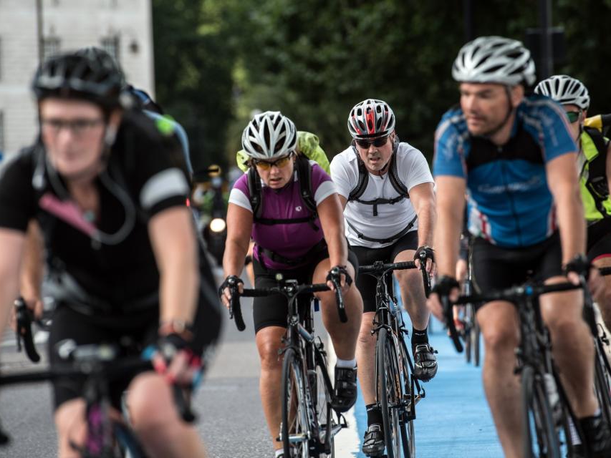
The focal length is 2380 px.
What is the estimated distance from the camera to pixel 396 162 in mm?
14578

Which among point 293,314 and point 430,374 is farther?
point 430,374

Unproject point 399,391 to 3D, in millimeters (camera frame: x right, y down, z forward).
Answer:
(527, 911, 13390)

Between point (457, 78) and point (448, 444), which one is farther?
point (448, 444)

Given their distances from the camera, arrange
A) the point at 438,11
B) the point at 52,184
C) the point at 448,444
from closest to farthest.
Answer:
the point at 52,184
the point at 448,444
the point at 438,11

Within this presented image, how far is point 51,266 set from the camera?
7.89 metres

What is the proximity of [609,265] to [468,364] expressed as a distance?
29.3 feet

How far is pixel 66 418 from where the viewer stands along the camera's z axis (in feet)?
24.0

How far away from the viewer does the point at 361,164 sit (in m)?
14.5

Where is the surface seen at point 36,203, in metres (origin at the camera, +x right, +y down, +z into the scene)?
(-0.86, -0.08, 7.64)

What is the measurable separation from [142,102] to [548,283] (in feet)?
11.9

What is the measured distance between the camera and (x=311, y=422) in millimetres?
11609

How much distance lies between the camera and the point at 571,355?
380 inches

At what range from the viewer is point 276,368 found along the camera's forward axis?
38.7 ft

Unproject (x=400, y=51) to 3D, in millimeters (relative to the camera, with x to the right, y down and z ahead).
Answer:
(2274, -4280, 57311)

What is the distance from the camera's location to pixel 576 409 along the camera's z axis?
32.2 ft

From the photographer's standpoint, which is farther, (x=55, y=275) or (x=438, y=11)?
(x=438, y=11)

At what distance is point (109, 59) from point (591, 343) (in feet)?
8.56

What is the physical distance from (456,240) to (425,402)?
329 inches

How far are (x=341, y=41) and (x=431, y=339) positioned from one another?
35.8 meters

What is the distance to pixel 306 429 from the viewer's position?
37.5ft

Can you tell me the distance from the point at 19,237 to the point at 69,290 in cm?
45

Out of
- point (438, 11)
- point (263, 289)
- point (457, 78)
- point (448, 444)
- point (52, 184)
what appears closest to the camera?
point (52, 184)
